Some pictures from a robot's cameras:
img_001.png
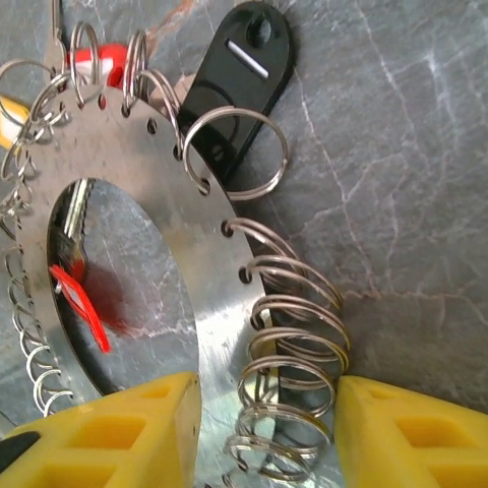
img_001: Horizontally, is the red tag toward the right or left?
left
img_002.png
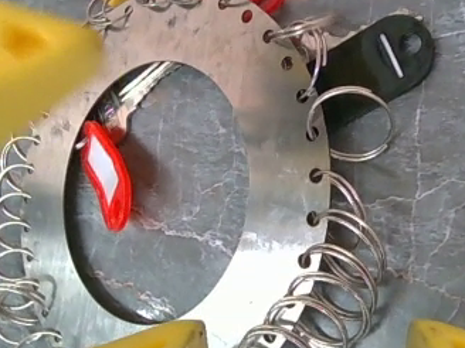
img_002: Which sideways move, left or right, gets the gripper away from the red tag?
right
